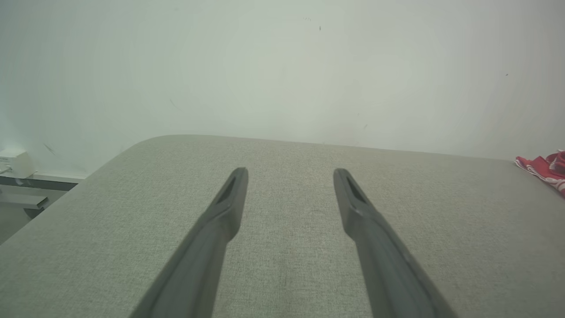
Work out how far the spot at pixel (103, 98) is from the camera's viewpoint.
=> I'd say 0.622 meters.
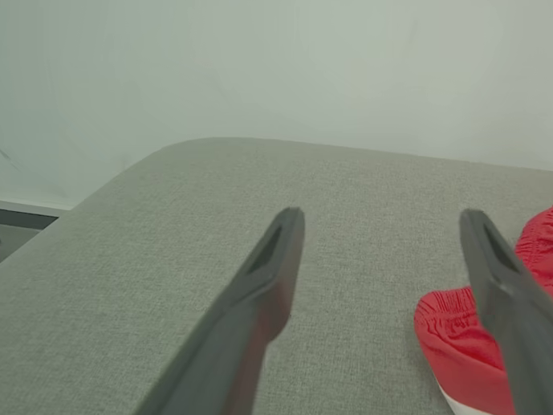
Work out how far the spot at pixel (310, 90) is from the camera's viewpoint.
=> I'd say 0.655 meters.
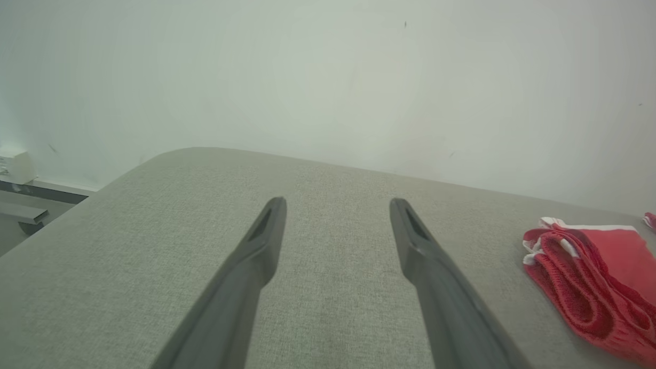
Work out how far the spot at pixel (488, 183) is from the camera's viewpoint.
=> I'd say 0.648 meters.
